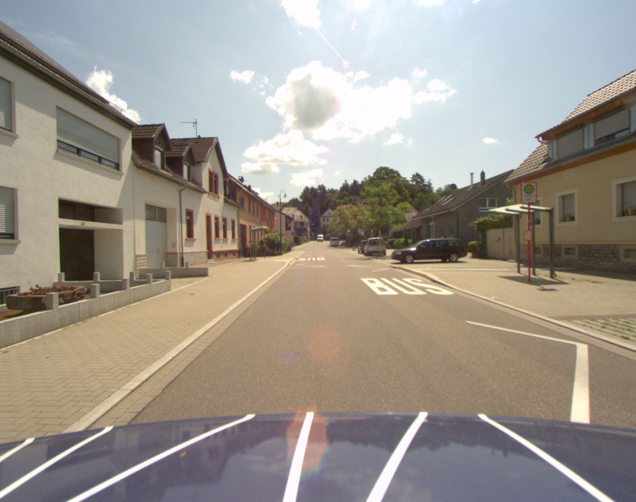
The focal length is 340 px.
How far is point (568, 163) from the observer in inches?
620

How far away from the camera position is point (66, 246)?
475 inches

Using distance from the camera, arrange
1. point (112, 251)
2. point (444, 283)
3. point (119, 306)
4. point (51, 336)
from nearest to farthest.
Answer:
point (51, 336) → point (119, 306) → point (444, 283) → point (112, 251)

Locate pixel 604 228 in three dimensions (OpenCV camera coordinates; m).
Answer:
(11.67, -0.93, 13.93)

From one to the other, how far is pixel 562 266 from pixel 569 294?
6790 mm

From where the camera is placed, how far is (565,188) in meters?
16.4

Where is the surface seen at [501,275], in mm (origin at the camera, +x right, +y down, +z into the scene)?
(6253, 828, 11657)

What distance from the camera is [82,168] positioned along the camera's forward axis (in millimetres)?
11254

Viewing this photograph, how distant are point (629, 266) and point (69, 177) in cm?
1998

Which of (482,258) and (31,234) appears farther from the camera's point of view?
(482,258)

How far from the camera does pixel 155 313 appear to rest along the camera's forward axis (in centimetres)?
772

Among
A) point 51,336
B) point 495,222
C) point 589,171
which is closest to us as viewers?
point 51,336

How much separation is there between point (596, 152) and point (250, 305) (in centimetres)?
1529

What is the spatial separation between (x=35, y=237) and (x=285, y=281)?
324 inches

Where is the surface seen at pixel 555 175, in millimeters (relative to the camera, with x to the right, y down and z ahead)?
(11598, -3700, 16662)

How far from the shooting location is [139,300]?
8.39m

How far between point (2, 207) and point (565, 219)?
69.9 ft

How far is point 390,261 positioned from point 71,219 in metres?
15.3

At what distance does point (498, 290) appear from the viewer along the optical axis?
29.6 ft

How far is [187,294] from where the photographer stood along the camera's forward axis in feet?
33.7

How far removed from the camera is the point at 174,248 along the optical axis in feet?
60.5

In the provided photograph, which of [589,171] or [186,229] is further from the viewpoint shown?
[186,229]
